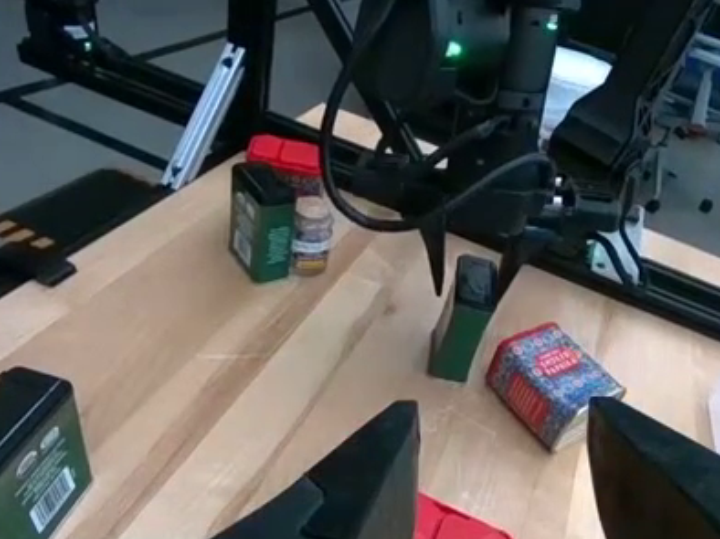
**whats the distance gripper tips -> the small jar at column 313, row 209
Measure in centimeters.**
Around 40.8 cm

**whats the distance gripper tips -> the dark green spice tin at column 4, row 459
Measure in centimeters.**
Around 24.6 cm

